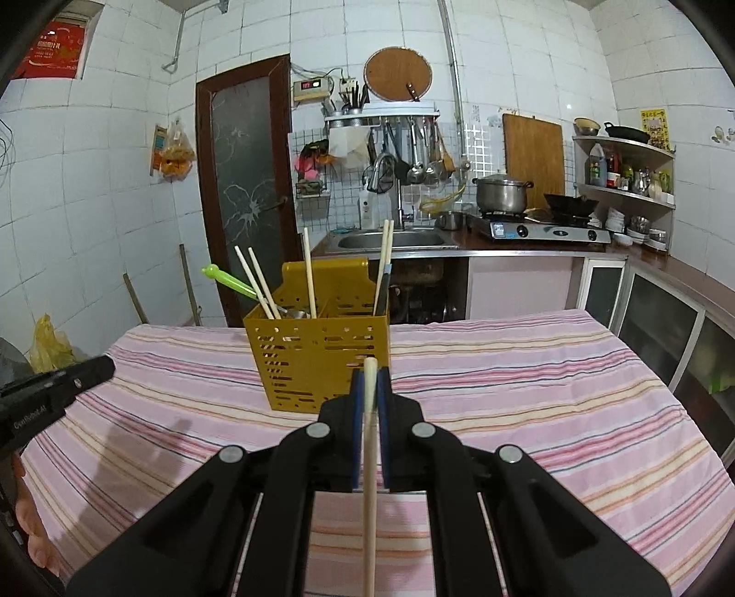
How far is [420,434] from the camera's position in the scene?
72mm

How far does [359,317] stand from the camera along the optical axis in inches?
10.38

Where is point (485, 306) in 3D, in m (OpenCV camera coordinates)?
(0.485, 0.022, 1.111)

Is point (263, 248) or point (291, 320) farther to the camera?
point (263, 248)

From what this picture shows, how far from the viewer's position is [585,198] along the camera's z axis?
987 millimetres

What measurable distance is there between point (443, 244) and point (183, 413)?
3.386 ft

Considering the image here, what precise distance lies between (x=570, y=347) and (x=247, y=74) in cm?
193.9

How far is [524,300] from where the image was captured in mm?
1115

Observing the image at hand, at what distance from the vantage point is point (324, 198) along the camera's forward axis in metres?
1.47

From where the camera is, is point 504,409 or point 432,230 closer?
point 504,409

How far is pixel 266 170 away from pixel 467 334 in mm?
1479

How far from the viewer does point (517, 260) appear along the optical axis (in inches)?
40.59

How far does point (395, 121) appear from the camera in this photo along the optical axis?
1240mm

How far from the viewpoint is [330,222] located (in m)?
1.52

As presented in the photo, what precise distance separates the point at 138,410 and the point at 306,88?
1597 mm

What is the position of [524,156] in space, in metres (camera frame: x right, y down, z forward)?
(0.901, -0.836, 1.297)

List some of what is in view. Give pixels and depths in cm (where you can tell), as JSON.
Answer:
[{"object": "yellow bag", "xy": [48, 345]}, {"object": "pot", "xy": [501, 195], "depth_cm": 106.0}, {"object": "table", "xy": [551, 391], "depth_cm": 29.6}, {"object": "dark door", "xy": [244, 184], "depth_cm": 146.3}, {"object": "sink", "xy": [421, 239]}, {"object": "pale chopstick", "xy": [370, 459], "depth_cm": 11.1}]

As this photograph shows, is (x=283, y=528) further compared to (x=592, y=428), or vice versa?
(x=592, y=428)
